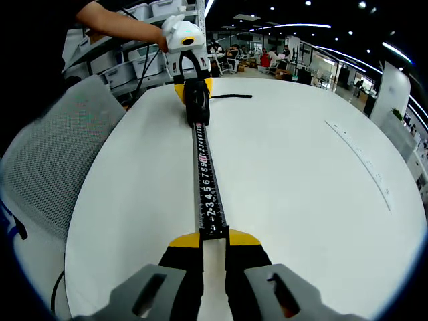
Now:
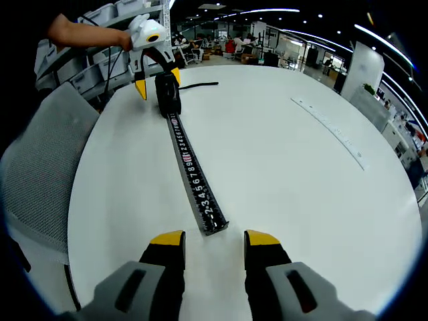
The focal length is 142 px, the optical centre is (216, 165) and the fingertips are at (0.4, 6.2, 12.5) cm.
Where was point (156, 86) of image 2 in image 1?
[185, 92]
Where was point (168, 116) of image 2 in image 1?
[193, 125]
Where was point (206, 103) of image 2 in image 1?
[236, 115]
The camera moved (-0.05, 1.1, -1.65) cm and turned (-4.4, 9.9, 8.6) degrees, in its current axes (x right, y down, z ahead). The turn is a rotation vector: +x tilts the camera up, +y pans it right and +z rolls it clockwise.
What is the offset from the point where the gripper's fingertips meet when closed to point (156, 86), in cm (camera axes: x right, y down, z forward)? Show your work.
Match in image 1: (185, 92)
Lens distortion: too large to triangulate
Depth by eye ≈ 22.8 cm
Right of the camera ≈ -11.6 cm
Down from the camera ≈ -15.5 cm
Offset = (right, down, depth) − fingertips = (-11.6, -15.5, 22.8) − (0.4, 6.2, 12.5) = (-12.0, -21.7, 10.3) cm
Between the fingers? no
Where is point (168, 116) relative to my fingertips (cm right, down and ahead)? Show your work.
Match in image 1: (193, 125)
Lens distortion: small
With the camera's turn undone = (193, 125) rotated by (4.4, -9.9, -8.6) degrees = (159, 117)
Disparity in x = 159 − 168 = -9 px, too small to triangulate
Depth by eye ≈ 25.2 cm
Right of the camera ≈ -9.3 cm
Down from the camera ≈ -9.5 cm
Offset = (right, down, depth) − fingertips = (-9.3, -9.5, 25.2) − (0.4, 6.2, 12.5) = (-9.7, -15.7, 12.7) cm
Between the fingers? no
